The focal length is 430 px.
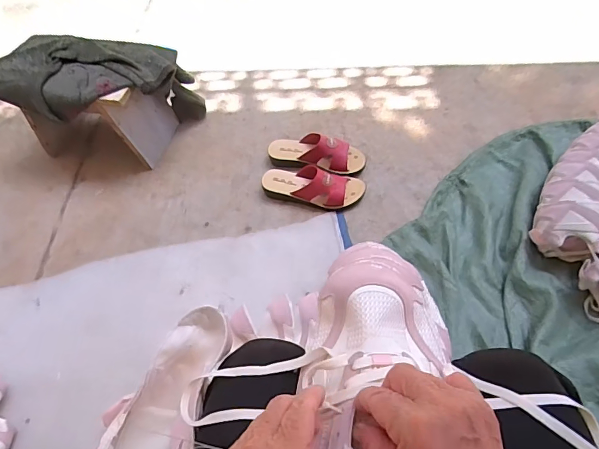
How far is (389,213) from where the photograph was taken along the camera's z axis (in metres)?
0.949

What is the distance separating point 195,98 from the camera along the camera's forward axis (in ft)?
3.718

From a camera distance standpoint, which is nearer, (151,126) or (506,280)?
(506,280)

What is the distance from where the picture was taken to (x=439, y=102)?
114.6 cm

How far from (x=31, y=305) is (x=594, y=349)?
42.34 inches

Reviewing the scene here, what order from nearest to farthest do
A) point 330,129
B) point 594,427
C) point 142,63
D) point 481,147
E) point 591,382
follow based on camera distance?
1. point 594,427
2. point 591,382
3. point 142,63
4. point 481,147
5. point 330,129

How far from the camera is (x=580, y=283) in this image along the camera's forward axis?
2.580ft

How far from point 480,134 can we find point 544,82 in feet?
0.928

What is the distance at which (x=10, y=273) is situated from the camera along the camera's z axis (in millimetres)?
930

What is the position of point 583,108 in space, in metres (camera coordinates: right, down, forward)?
(0.744, -0.304, 1.115)

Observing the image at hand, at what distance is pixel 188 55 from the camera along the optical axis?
1.424 m

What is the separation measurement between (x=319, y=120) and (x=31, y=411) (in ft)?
2.941

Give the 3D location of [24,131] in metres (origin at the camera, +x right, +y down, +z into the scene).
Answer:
(-0.771, -0.261, 1.196)

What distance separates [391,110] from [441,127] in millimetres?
136

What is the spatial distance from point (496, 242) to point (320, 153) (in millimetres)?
424

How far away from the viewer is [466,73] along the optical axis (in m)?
1.223

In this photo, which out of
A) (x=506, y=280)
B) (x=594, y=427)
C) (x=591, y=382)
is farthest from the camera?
(x=506, y=280)

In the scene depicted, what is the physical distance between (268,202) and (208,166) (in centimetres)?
19.9

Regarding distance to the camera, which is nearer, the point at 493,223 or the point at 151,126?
the point at 493,223

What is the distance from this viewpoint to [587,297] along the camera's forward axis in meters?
0.807

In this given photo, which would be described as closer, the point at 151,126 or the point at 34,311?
the point at 34,311

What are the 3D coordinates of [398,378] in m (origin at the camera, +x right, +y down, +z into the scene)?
(0.065, 0.101, 0.281)

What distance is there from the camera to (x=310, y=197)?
3.073ft
